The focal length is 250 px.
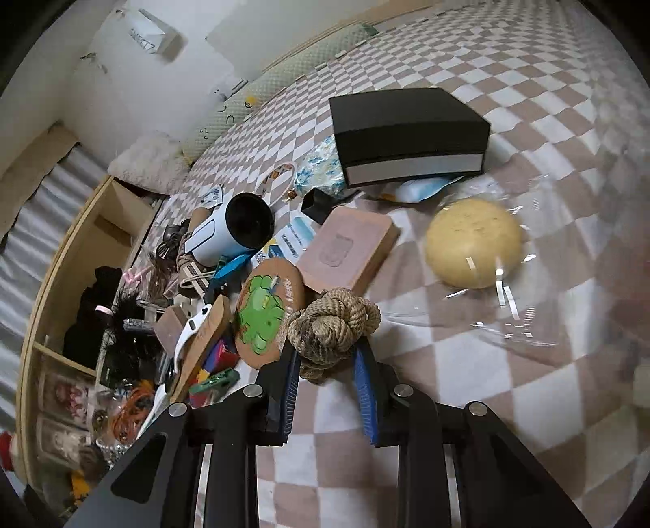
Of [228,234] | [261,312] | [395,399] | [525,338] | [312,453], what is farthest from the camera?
[228,234]

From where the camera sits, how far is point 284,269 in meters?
0.200

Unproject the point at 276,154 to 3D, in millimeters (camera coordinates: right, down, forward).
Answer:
(-89, -217, 391)

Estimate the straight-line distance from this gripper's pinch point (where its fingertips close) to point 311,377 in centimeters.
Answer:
2.5

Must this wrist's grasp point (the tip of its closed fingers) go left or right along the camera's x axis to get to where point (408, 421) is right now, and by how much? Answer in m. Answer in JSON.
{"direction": "right", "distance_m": 0.023}

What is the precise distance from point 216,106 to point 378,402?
1.179 meters

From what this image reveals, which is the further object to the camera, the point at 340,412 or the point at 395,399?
the point at 340,412

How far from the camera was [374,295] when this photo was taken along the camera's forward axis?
164 millimetres

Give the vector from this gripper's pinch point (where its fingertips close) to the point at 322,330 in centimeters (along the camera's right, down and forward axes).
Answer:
(-0.3, -1.4, -2.0)

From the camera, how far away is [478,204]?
120mm

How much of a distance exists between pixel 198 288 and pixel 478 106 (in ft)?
1.295

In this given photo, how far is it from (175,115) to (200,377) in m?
1.157

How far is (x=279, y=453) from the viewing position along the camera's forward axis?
14.4cm

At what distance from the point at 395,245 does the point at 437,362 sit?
0.088m

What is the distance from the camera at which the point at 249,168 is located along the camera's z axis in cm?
43.9

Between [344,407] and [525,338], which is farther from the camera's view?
[344,407]

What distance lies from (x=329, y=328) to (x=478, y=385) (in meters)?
0.082

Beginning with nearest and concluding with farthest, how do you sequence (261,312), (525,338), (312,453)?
(525,338) < (312,453) < (261,312)

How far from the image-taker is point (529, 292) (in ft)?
0.343

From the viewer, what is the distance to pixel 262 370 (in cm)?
9.2

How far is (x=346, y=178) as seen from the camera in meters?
0.172

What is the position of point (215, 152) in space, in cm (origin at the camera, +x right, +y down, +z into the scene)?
(-39.9, -45.5, 74.9)

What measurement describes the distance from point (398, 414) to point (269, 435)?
41 mm

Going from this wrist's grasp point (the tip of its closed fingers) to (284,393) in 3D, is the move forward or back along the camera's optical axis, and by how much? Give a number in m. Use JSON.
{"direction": "back", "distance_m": 0.051}

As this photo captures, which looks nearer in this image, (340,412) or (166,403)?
(340,412)

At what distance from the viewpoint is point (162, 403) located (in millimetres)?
253

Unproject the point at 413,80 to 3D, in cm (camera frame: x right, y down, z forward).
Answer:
(12.8, -29.5, 26.9)
